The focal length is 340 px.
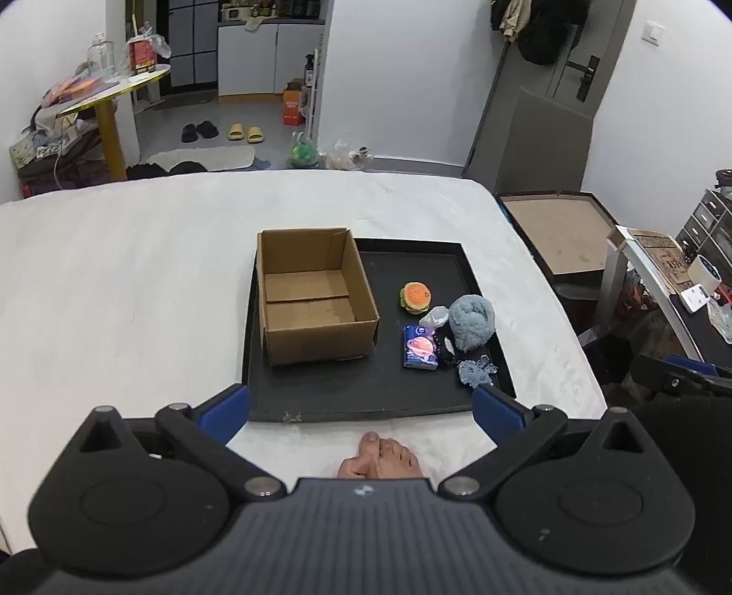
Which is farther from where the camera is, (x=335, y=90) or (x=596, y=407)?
(x=335, y=90)

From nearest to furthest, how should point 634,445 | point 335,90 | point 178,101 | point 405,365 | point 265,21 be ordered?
1. point 634,445
2. point 405,365
3. point 335,90
4. point 265,21
5. point 178,101

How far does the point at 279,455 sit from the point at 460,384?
29.1 cm

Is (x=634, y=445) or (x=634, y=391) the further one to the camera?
(x=634, y=391)

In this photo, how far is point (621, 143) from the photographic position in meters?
0.799

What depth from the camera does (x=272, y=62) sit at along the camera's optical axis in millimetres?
2117

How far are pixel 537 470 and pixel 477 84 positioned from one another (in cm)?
195.5

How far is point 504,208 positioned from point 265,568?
0.996 meters

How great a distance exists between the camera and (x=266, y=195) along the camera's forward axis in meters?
0.782

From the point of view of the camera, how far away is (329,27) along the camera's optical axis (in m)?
1.179

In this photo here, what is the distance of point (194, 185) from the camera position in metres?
0.778

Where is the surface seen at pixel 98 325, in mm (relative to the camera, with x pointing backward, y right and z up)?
(-477, -474, -35)

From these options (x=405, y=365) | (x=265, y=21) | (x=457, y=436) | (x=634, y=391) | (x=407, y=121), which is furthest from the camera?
(x=265, y=21)

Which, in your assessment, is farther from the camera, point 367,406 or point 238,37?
point 238,37

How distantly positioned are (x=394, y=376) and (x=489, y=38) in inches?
68.97

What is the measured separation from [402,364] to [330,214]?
0.405 m

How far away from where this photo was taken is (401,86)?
57.91 inches

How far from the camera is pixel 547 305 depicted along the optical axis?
2.120 ft

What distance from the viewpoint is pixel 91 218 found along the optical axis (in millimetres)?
652

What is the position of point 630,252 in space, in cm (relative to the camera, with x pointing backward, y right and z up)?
(-47.7, 48.6, 9.6)

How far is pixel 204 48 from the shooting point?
218.4cm

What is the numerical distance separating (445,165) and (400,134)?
1.121 feet

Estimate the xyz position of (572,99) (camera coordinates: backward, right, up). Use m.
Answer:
(-0.964, 0.817, 0.805)
